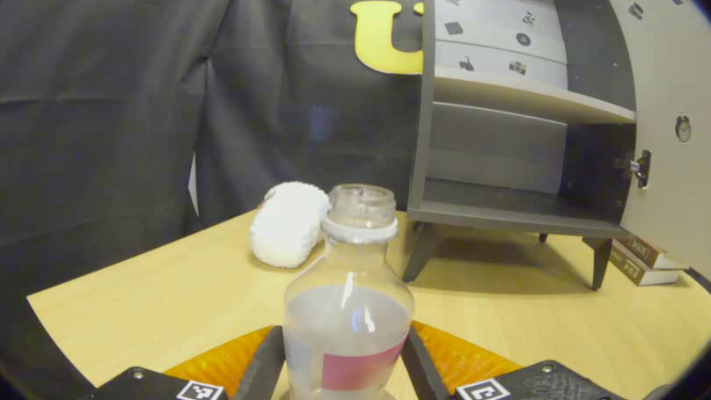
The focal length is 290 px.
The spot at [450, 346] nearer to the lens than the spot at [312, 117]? Yes.
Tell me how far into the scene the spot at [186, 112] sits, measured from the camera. 840 mm.
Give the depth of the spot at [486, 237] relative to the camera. 628 mm.
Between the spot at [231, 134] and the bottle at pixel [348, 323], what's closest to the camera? The bottle at pixel [348, 323].
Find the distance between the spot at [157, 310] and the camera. 274 mm.
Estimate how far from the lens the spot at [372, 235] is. 108 mm.
